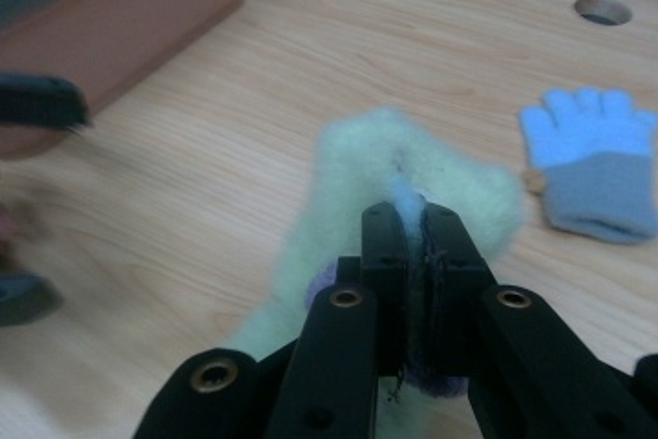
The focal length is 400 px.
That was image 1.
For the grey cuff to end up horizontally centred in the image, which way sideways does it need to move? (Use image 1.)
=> Left.
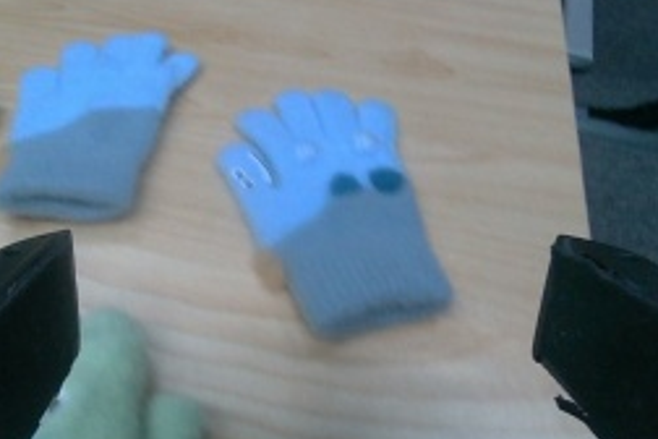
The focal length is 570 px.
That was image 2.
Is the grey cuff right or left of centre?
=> Left.
